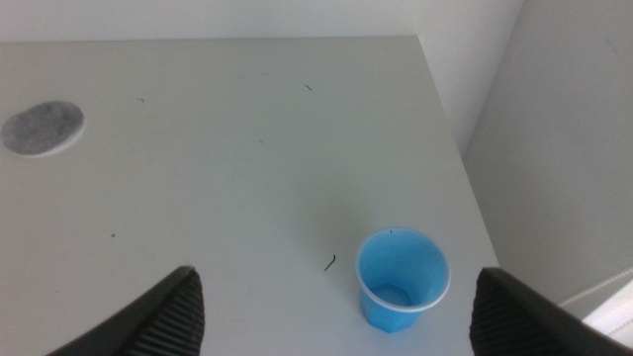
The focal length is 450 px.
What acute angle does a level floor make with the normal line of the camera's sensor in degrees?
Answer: 51 deg.
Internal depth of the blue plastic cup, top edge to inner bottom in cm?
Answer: 7 centimeters.
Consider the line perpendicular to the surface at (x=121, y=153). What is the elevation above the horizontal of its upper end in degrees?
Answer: 90 deg.
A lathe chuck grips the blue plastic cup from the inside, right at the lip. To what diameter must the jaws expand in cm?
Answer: 6 centimeters.
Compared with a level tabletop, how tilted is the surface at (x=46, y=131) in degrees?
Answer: 1 deg.
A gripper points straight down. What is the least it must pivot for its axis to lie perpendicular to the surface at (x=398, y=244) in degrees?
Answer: 81 deg.
